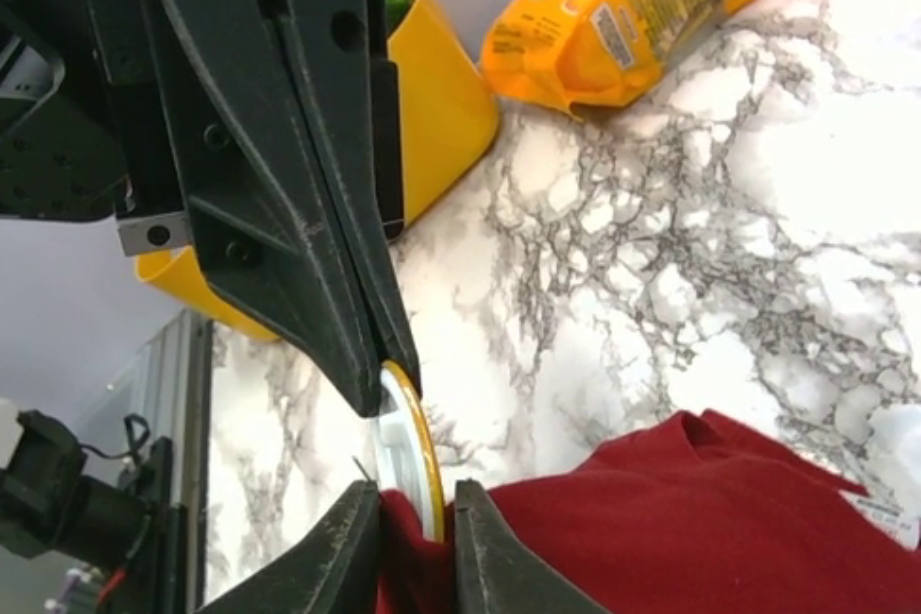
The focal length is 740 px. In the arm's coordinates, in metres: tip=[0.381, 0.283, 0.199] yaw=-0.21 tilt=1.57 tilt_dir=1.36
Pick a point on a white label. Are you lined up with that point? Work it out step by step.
White label: pixel (901, 526)
Where the gripper would land if it went straight down: (416, 496)
Offset right in the picture ≈ 0.075 m
Offset up in the picture ≈ 0.049 m, after correcting for the viewing angle (in raw pixels, the point is below the landing spot)
Picture right, in the arm's axes = (cos(yaw), sin(yaw)) = (cos(-0.21), sin(-0.21)) = (0.978, -0.208)
Picture up, in the arm's axes = (-sin(yaw), cos(yaw)) = (0.208, 0.978)
Move = offset right · picture right + offset up · picture up = 0.075 · (0.978, -0.208) + 0.049 · (0.208, 0.978) = (0.084, 0.032) m
Goal = tip + move = (0.381, 0.283) + (0.084, 0.032) = (0.465, 0.315) m
Length of the move = √(0.084² + 0.032²) = 0.090 m
Lined up (within 0.02 m)? 0.090 ≥ 0.02, so no
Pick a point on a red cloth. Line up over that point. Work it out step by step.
Red cloth: pixel (691, 518)
Where the gripper would land if it went straight down: (416, 496)
Offset right in the picture ≈ 0.007 m
Offset up in the picture ≈ 0.072 m, after correcting for the viewing angle (in raw pixels, the point is below the landing spot)
Picture right, in the arm's axes = (cos(yaw), sin(yaw)) = (cos(-0.21), sin(-0.21)) = (0.978, -0.208)
Picture up, in the arm's axes = (-sin(yaw), cos(yaw)) = (0.208, 0.978)
Move = offset right · picture right + offset up · picture up = 0.007 · (0.978, -0.208) + 0.072 · (0.208, 0.978) = (0.022, 0.069) m
Goal = tip + move = (0.381, 0.283) + (0.022, 0.069) = (0.403, 0.352) m
Length of the move = √(0.022² + 0.069²) = 0.072 m
Already lined up (within 0.02 m)? 0.072 ≥ 0.02, so no
